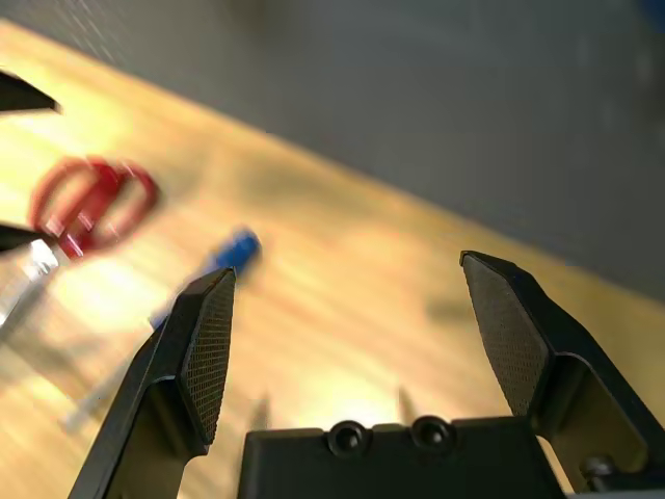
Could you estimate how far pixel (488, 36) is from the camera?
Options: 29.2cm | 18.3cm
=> 18.3cm
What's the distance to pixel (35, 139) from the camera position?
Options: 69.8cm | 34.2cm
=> 34.2cm
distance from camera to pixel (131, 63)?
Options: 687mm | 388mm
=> 388mm
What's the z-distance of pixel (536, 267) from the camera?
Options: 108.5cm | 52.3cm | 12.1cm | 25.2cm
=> 25.2cm
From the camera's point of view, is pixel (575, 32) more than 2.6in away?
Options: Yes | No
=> Yes
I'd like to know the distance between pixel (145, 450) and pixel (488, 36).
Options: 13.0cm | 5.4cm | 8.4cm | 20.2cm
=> 20.2cm
